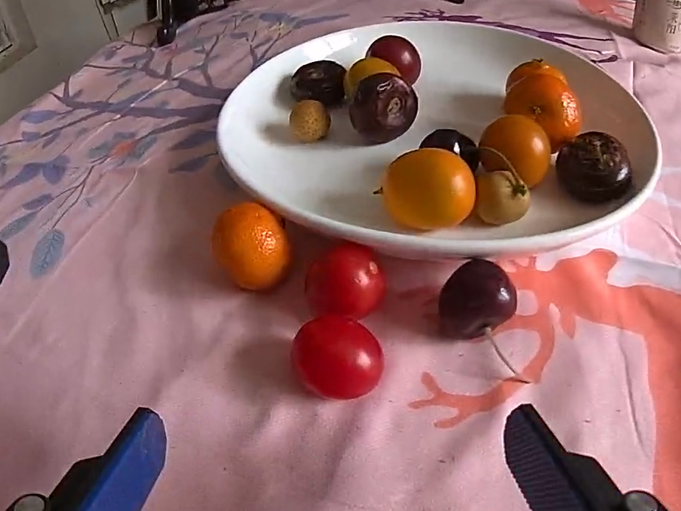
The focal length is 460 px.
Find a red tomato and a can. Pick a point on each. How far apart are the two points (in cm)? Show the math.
Red tomato: at (337, 357), depth ≈ 14.9 cm
Can: at (661, 4), depth ≈ 32.0 cm
Gap in the image plane ≈ 47.5 cm
Depth gap = 32.0 − 14.9 = 17.1 cm
Straight-line distance = √(gap in the image plane² + depth gap²) = √(47.5² + 17.1²) = 50.5 cm
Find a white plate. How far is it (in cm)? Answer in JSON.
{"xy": [317, 183], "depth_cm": 23.3}
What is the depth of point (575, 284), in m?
0.182
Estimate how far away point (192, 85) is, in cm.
36.5
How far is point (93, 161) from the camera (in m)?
0.301
